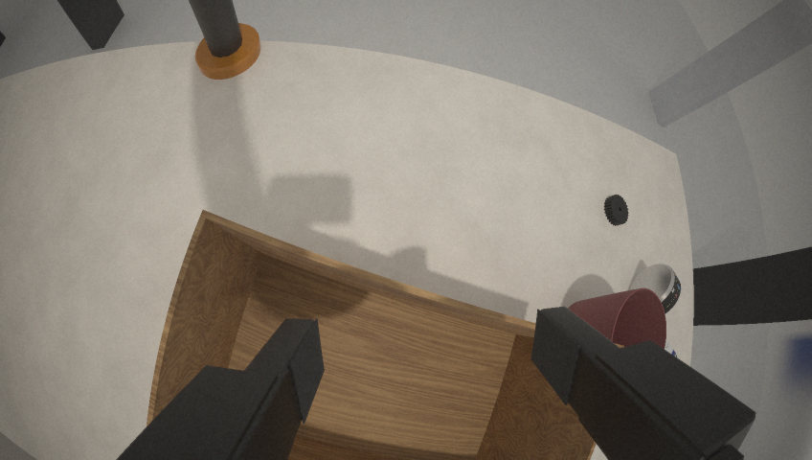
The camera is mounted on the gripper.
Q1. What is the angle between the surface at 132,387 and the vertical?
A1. approx. 90°

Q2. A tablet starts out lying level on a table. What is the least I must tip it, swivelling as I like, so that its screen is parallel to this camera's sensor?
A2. approx. 17°

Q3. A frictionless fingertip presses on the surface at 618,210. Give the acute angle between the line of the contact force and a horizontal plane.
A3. approx. 90°

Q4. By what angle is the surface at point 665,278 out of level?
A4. approx. 90°

